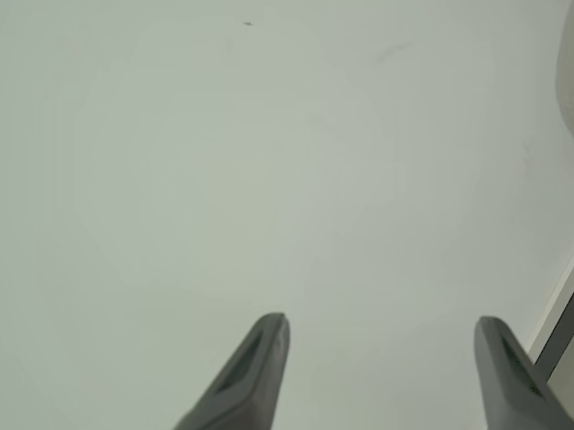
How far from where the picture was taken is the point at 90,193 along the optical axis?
686 millimetres

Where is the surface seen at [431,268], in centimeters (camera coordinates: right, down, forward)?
(21.1, 7.7, 67.8)

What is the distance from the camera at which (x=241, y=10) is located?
60.2 cm

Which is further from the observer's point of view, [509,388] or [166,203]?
[166,203]

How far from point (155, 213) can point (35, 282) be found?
0.21m

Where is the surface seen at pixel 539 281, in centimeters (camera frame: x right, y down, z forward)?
(38.5, 9.6, 67.1)

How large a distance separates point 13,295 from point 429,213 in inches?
23.67

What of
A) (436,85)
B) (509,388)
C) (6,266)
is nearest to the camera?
(509,388)

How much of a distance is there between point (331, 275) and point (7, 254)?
440 millimetres

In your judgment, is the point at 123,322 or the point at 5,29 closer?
the point at 5,29

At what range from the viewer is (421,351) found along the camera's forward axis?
723 millimetres

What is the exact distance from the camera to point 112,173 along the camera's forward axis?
67.5 cm

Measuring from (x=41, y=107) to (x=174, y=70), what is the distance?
0.17m

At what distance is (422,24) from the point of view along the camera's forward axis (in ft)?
1.92

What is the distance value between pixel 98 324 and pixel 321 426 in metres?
0.39

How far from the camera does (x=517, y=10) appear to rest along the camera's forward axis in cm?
56.8

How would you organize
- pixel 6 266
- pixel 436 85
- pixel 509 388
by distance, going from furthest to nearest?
1. pixel 6 266
2. pixel 436 85
3. pixel 509 388

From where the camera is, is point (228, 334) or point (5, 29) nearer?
point (5, 29)

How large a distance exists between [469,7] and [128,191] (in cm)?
48.3

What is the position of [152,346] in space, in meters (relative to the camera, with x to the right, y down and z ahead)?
(-0.206, 0.203, 0.755)

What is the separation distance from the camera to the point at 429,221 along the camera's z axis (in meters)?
0.66

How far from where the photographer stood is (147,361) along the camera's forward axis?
2.512 ft

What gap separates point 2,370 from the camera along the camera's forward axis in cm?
78.6
